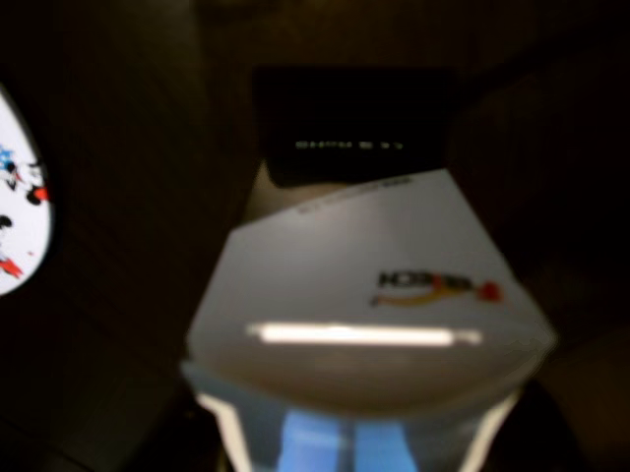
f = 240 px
| the surface at (95, 445) camera depth (millimeters) | 215 |
| the surface at (95, 445) to the surface at (82, 435) dist (millimeters) | 20 |
| the surface at (82, 435) camera depth (millimeters) | 205 |
